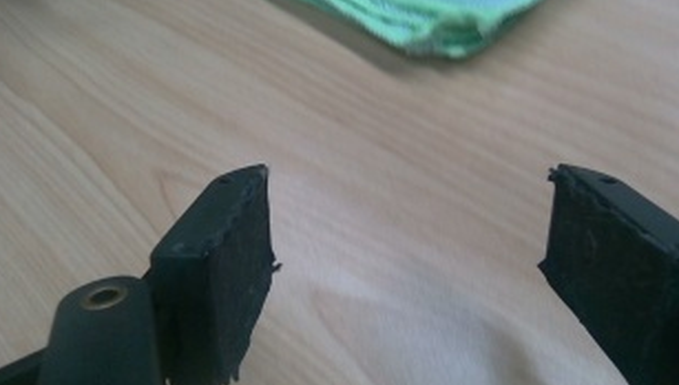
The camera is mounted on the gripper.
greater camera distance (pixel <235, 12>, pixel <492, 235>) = pixel <235, 12>
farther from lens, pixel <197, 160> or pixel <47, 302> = pixel <197, 160>
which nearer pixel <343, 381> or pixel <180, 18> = pixel <343, 381>
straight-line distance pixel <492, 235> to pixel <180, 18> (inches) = 7
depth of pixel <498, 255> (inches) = 5
